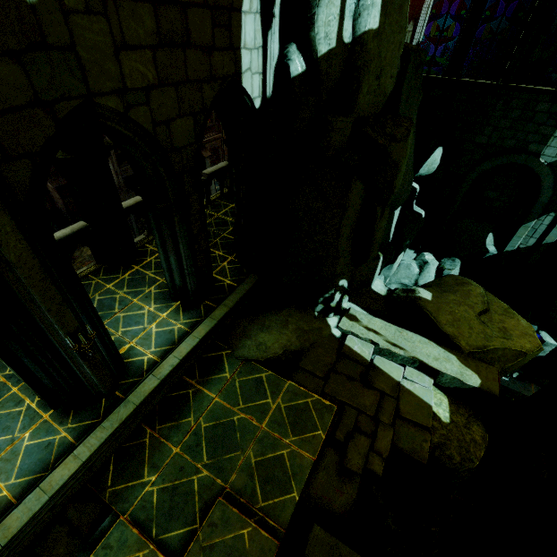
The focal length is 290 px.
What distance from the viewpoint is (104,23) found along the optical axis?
11.1ft

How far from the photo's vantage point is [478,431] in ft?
20.3

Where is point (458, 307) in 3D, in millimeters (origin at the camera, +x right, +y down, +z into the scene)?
(4944, 806, 7927)

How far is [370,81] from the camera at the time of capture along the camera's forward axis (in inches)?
256

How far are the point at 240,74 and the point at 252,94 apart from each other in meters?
0.60

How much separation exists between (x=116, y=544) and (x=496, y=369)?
8135 millimetres

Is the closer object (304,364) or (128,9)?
(128,9)

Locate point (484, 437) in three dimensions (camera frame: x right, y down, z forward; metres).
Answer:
(4.39, 3.39, 6.16)

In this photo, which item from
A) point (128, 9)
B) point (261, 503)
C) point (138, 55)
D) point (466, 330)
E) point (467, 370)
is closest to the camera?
point (128, 9)

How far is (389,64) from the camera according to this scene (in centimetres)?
669

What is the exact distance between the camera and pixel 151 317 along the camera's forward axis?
23.3 feet

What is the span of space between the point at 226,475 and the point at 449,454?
4.43 metres

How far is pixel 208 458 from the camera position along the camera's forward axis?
5170 millimetres

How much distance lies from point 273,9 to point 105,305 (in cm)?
765

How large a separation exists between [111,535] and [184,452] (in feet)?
4.60

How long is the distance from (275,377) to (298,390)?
1.94 ft

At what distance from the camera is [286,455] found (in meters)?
5.29

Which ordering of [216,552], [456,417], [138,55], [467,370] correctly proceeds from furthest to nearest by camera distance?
[467,370]
[456,417]
[216,552]
[138,55]

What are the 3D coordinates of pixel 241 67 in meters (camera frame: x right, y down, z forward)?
(-0.75, -4.18, 5.67)

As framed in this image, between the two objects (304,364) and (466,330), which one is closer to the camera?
(304,364)

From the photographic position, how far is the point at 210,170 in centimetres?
1108

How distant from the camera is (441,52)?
59.9 metres
